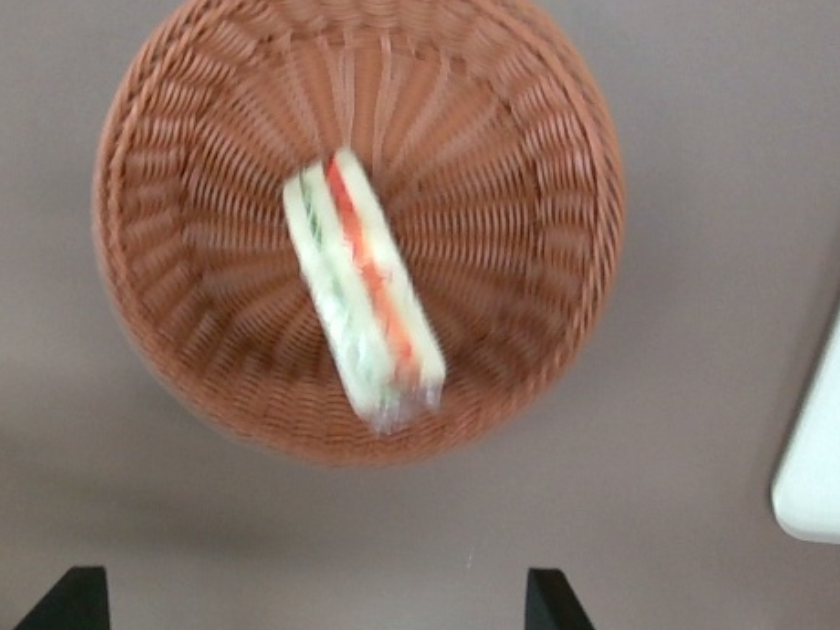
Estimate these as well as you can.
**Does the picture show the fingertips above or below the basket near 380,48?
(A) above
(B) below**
(B) below

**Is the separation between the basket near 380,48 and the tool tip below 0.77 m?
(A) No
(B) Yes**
(B) Yes

